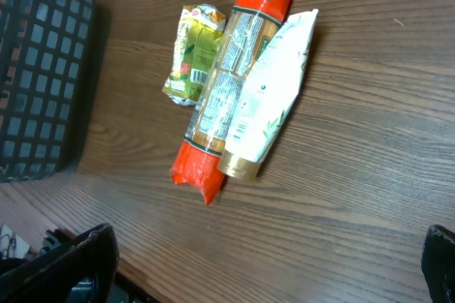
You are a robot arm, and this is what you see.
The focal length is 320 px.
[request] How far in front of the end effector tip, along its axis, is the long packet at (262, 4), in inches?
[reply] 13.4 in
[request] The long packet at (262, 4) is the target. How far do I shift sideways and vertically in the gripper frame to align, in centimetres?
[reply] 1.0 cm left, 4.9 cm up
